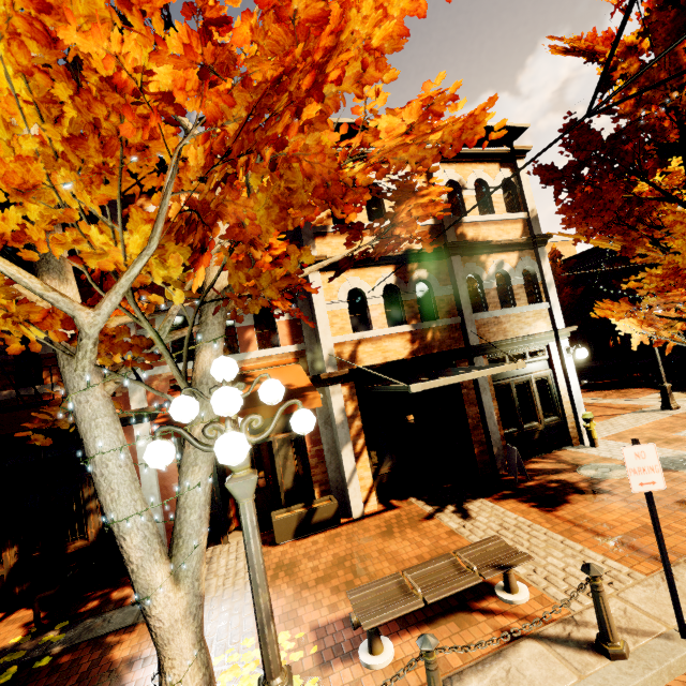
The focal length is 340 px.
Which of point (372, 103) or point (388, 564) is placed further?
point (388, 564)

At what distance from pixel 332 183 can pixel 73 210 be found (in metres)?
2.10

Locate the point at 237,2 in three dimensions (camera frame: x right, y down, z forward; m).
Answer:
(-0.62, -2.01, 2.03)

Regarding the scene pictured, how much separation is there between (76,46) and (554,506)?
910cm

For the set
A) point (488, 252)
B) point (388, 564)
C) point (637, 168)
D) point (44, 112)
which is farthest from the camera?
point (488, 252)

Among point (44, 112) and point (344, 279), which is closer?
point (44, 112)

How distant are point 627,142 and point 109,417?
31.0ft

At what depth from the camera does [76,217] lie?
8.96 feet

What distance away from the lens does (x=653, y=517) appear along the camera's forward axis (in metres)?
3.63

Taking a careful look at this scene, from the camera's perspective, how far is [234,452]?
242 cm

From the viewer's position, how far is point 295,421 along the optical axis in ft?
10.5

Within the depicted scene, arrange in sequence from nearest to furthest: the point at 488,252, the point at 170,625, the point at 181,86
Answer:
the point at 181,86, the point at 170,625, the point at 488,252

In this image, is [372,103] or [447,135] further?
[447,135]

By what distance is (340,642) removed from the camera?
4.39 metres

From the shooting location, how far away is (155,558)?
3.30 m

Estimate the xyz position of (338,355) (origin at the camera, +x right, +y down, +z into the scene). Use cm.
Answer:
(-12, 30, 848)

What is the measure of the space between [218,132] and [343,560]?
675 centimetres

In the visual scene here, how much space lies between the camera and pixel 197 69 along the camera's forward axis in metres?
2.19

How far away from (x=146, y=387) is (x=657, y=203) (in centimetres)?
1101

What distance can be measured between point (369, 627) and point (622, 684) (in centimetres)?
239

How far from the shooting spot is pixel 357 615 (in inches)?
158

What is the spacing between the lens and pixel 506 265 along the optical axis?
32.9 feet

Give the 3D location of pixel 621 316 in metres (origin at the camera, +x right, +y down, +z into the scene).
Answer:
(5.92, -0.56, 7.30)
